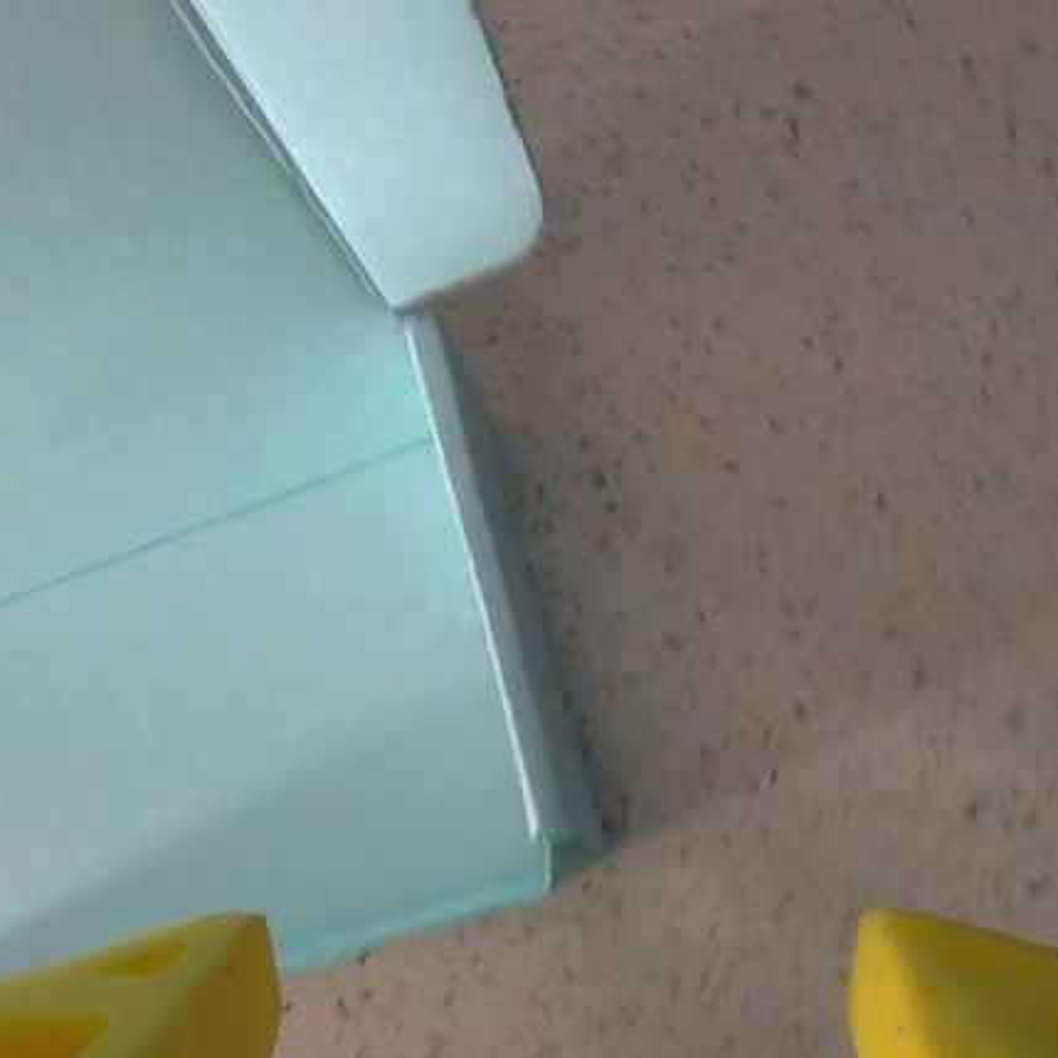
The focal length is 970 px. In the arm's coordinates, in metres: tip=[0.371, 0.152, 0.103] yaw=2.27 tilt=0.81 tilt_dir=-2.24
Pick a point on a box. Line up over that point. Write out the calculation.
Box: pixel (151, 630)
Spot straight below the gripper: (662, 947)
Offset right in the picture ≈ -0.116 m
Offset up in the picture ≈ 0.070 m
Picture right, in the arm's axes = (cos(yaw), sin(yaw)) = (cos(2.27), sin(2.27)) = (-0.644, 0.765)
Picture up, in the arm's axes = (-sin(yaw), cos(yaw)) = (-0.765, -0.644)
Move = offset right · picture right + offset up · picture up = -0.116 · (-0.644, 0.765) + 0.070 · (-0.765, -0.644) = (0.021, -0.134) m
Goal = tip + move = (0.371, 0.152) + (0.021, -0.134) = (0.392, 0.018) m
Length of the move = √(0.021² + (-0.134)²) = 0.136 m
Lined up to begin with (within 0.02 m)? 0.136 ≥ 0.02, so no
